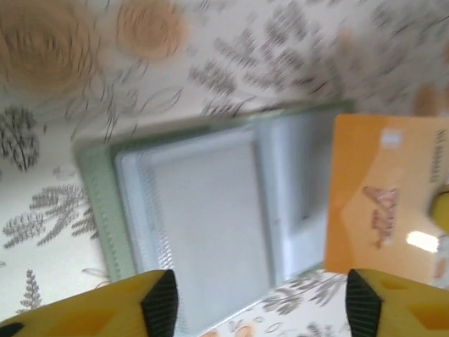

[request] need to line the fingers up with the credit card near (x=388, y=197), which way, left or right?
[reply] right
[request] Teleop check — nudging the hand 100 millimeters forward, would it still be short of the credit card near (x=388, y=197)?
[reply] no
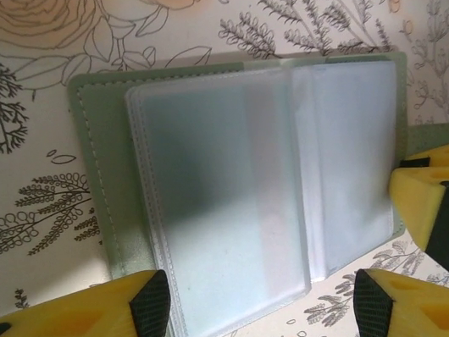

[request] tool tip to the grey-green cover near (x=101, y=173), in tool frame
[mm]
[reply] left by 50 millimeters, then up by 25 millimeters, then forward by 21 millimeters
